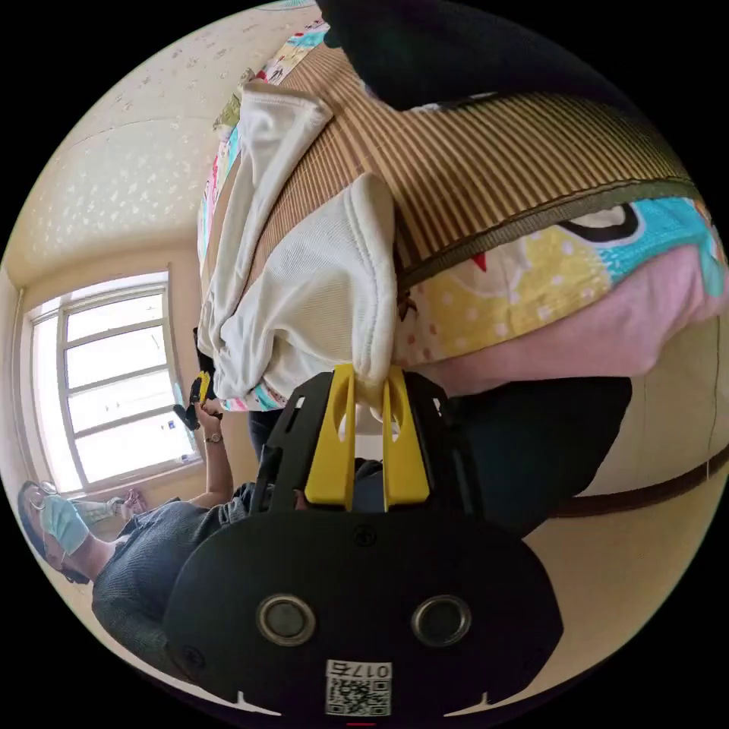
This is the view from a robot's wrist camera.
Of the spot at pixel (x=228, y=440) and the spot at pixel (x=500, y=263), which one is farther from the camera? the spot at pixel (x=228, y=440)
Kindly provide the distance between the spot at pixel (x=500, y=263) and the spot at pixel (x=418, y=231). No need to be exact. 7 cm
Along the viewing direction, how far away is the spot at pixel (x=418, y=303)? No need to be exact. 16 cm
